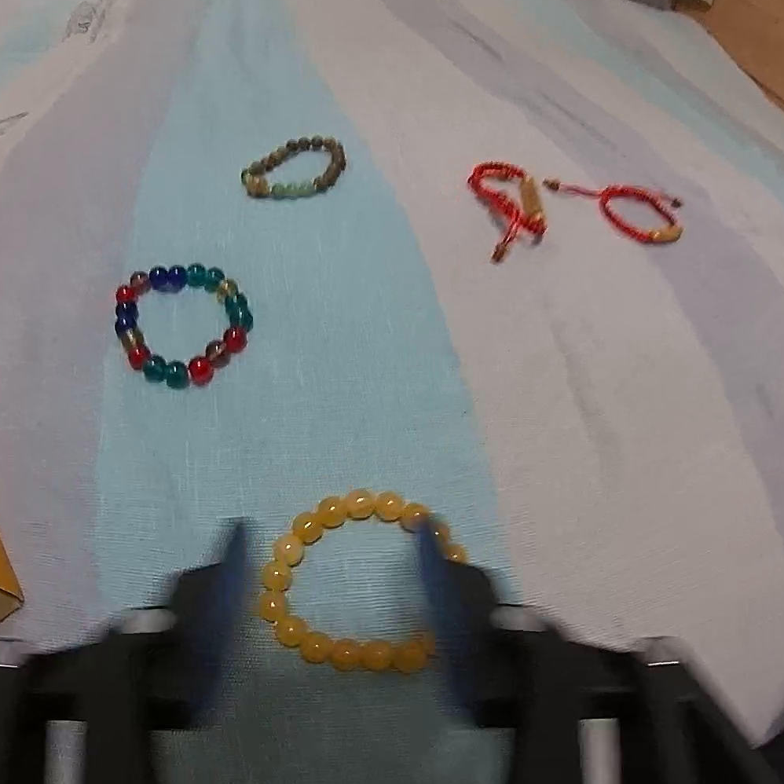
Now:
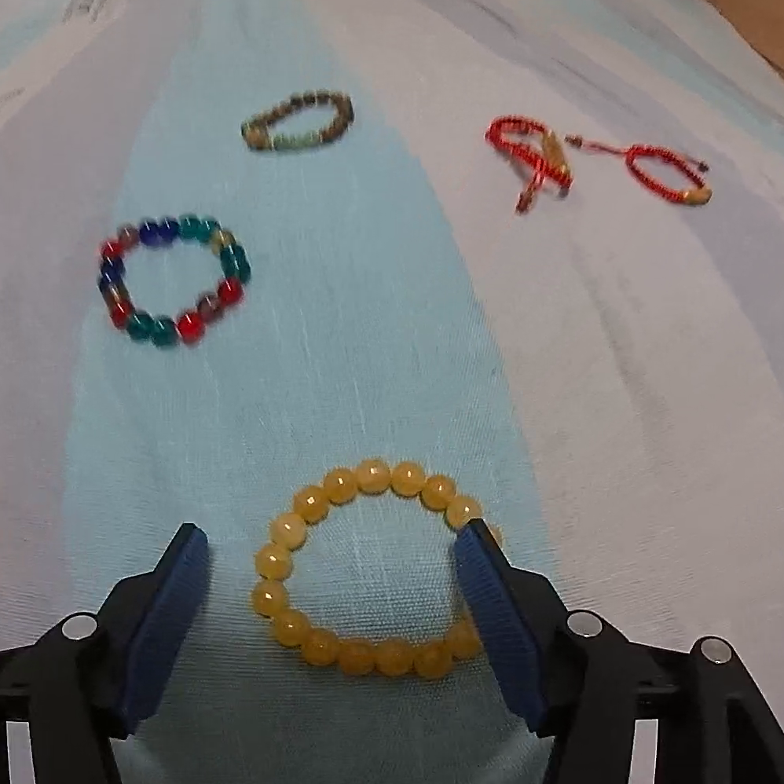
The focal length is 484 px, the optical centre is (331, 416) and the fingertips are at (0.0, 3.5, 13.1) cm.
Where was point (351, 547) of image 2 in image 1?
[342, 564]
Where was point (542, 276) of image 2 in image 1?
[512, 323]
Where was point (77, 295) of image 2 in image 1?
[94, 337]
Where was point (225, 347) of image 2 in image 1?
[231, 389]
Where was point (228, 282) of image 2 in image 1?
[233, 329]
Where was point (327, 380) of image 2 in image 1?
[320, 420]
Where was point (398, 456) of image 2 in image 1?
[381, 486]
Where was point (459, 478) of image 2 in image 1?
[433, 505]
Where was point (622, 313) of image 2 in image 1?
[585, 356]
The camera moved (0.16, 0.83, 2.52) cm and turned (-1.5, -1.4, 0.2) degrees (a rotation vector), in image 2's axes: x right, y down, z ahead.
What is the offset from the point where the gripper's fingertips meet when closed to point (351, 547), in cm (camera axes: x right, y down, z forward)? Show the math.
In image 1: (342, 564)
Lens distortion: small
Without the rotation = (342, 564) rotated by (1.5, 1.4, -0.2) degrees = (354, 550)
Disparity in x = 354 − 351 = 3 px, too small to triangulate
Depth by eye ≈ 12.8 cm
Right of the camera = (x − centre x) × depth / focal length = (351 − 331) × 12.8 / 484 = 0.5 cm
Down from the camera = (y − centre y) × depth / focal length = (547 − 416) × 12.8 / 484 = 3.5 cm
From the fingertips = (right, down, depth) − fingertips = (0.5, 3.5, 12.8) − (0.0, 3.5, 13.1) = (0.5, 0.0, -0.3) cm
Between the fingers? yes
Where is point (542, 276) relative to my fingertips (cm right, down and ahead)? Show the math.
In image 1: (512, 323)
Lens distortion: too large to triangulate
Depth by eye ≈ 17.1 cm
Right of the camera ≈ 8.3 cm
Down from the camera ≈ -5.5 cm
From the fingertips = (right, down, depth) − fingertips = (8.3, -5.5, 17.1) − (0.0, 3.5, 13.1) = (8.3, -9.0, 4.0) cm
Between the fingers? no
